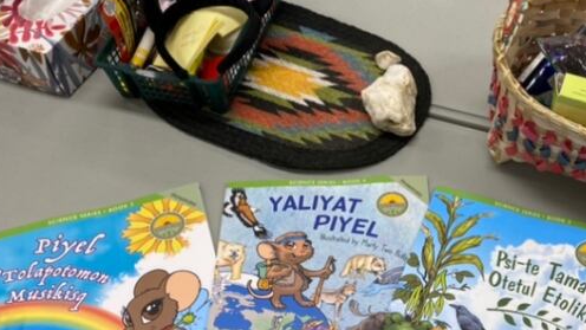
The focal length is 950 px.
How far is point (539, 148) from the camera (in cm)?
98.6
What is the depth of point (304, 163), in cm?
102.1
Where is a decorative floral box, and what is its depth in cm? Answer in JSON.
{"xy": [54, 17], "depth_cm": 105.7}
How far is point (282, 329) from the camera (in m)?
0.915
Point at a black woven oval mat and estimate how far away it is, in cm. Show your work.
Pixel: (306, 97)
Endpoints: (169, 123), (424, 71)
Apparent size = sqrt((424 - 169)^2 + (123 - 71)^2) = 260 px
True size ≈ 29.5 cm
Depth = focal length * true size / apparent size = 950 * 29.5 / 260 = 107.8 cm
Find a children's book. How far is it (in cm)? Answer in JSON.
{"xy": [90, 312], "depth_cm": 91.8}
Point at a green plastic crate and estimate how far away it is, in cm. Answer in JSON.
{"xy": [195, 85], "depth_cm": 102.5}
